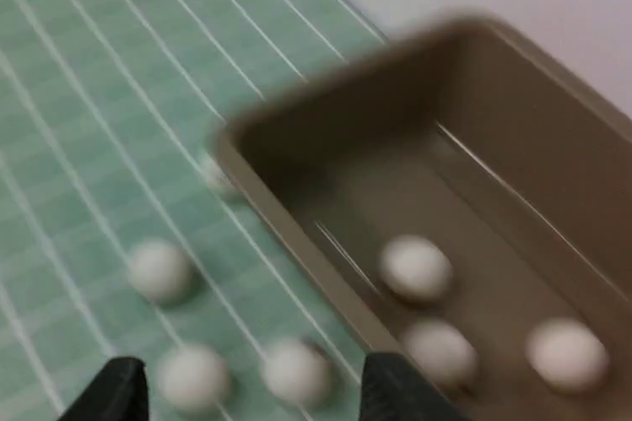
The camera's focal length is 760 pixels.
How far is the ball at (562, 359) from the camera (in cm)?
45.4
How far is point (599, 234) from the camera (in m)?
0.49
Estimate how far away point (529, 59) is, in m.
0.48
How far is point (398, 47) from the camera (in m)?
0.50
